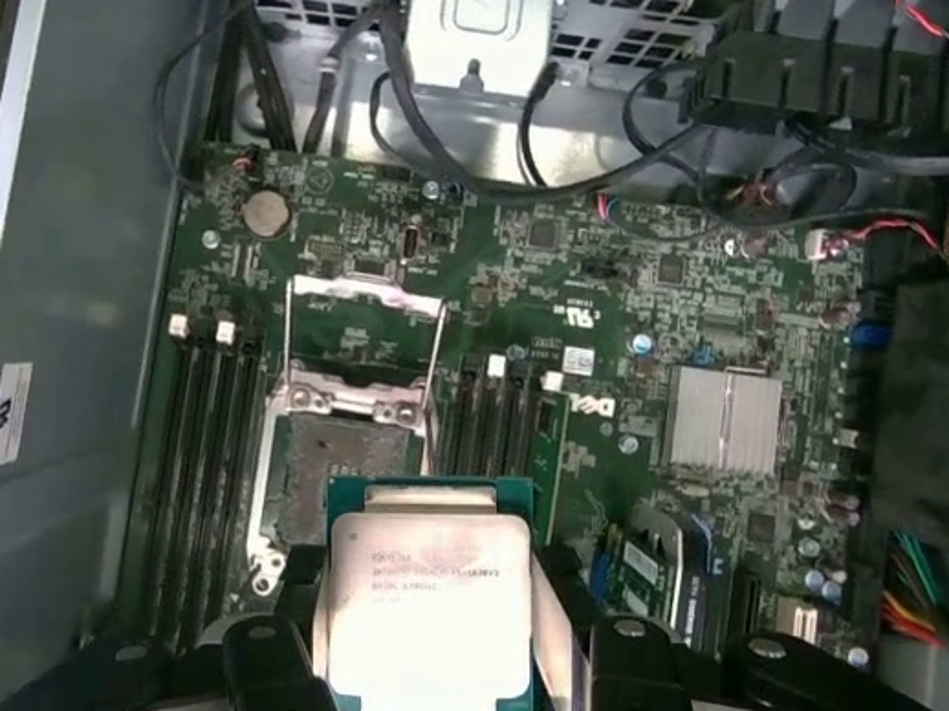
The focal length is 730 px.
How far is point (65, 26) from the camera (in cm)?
19.7
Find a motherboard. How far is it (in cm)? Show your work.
Location: (370, 321)
Edges: (149, 388), (849, 476)
Size in the image = √((849 - 149)² + (476 - 388)²) = 706 px
Actual size ≈ 30.8 cm
Distance from the camera = focal length · actual size / size in the image = 730 · 30.8 / 706 = 31.8 cm
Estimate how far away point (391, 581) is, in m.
0.155
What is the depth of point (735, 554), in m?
0.311
